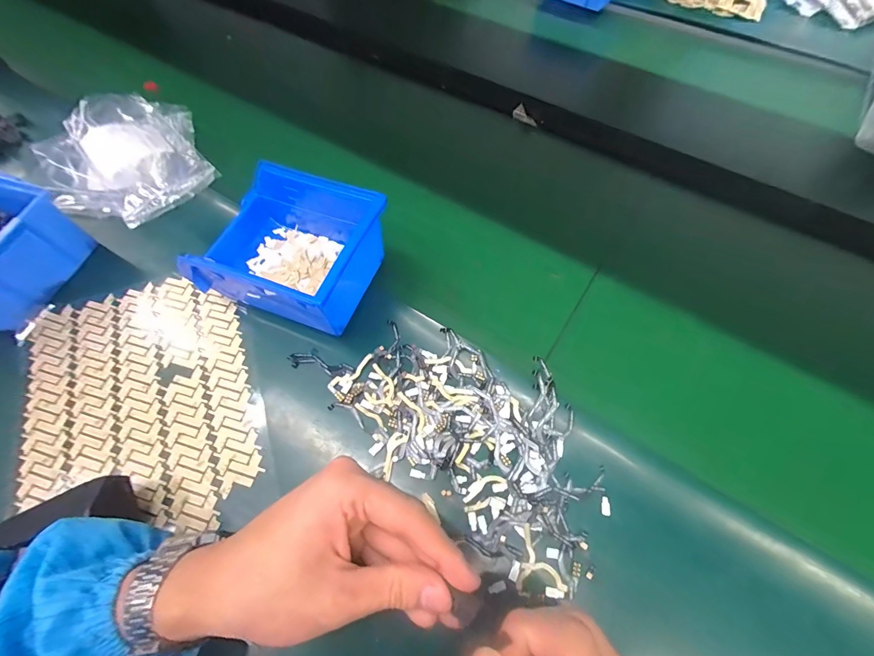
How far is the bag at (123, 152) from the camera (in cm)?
41.1
